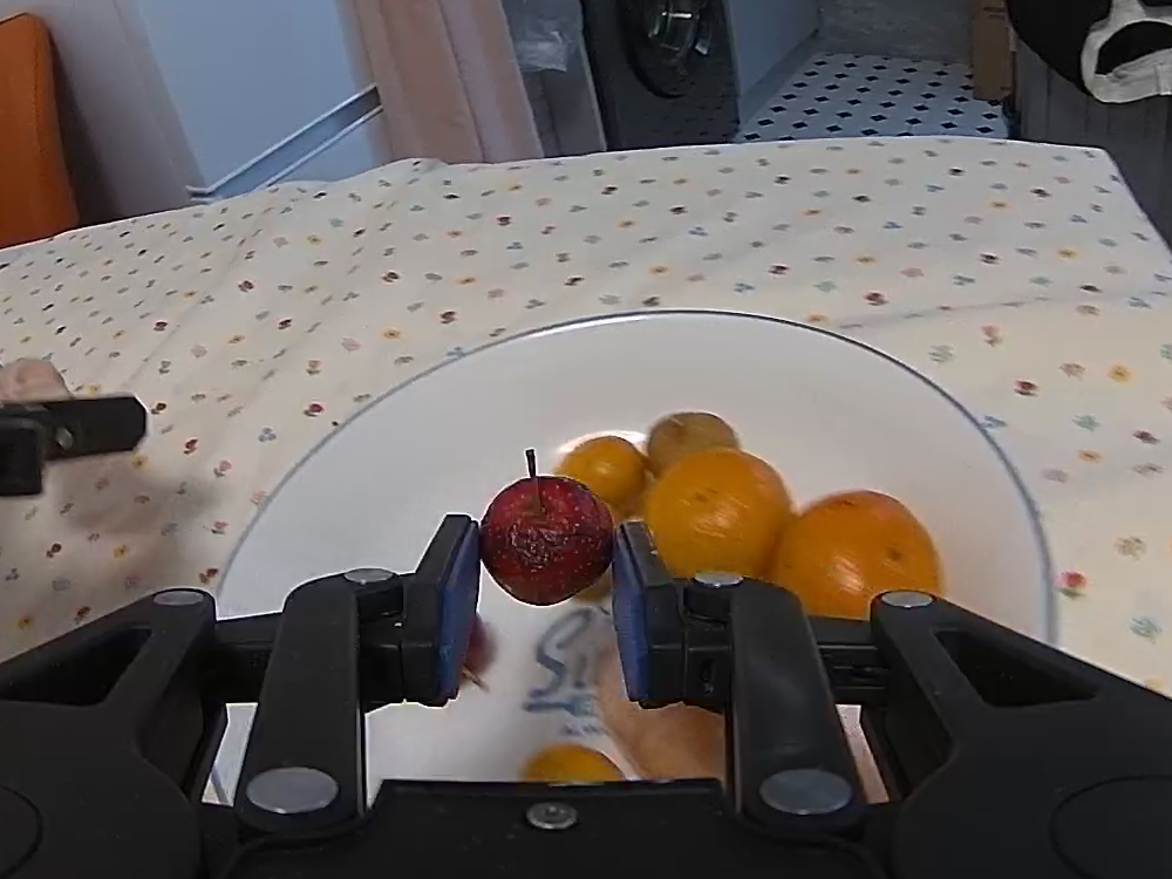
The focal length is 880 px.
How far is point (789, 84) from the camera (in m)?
2.374
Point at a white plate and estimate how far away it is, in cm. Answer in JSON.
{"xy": [809, 399], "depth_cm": 24.1}
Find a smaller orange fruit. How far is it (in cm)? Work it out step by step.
Position in the image: (717, 510)
Endpoints: (645, 512), (790, 512)
Size in the image = 790 - 645 = 145 px
Actual size ≈ 3.6 cm
Depth = focal length · actual size / size in the image = 880 · 3.6 / 145 = 21.8 cm
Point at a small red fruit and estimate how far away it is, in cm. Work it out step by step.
Position in the image: (549, 531)
Endpoints: (507, 592), (585, 487)
Size in the image = √((585 - 507)² + (592 - 487)²) = 131 px
Actual size ≈ 2.1 cm
Depth = focal length · actual size / size in the image = 880 · 2.1 / 131 = 14.1 cm
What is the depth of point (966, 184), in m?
0.377
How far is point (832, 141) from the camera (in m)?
0.438
